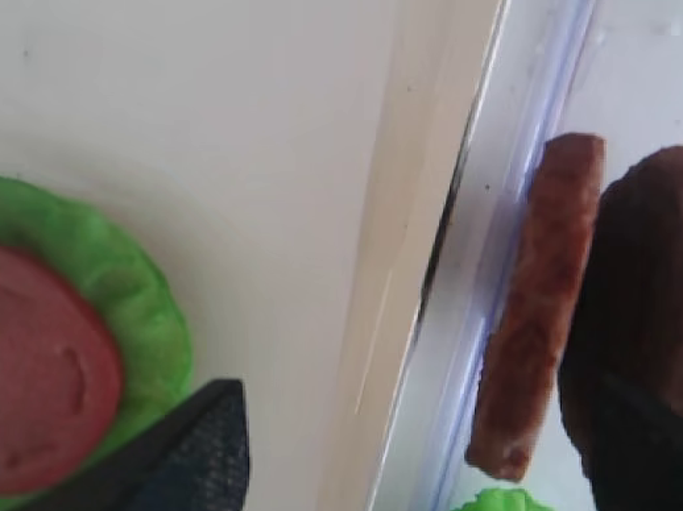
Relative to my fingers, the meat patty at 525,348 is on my right.
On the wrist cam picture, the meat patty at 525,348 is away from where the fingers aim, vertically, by 0.9 cm up.
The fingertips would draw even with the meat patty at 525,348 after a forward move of 1.3 cm.
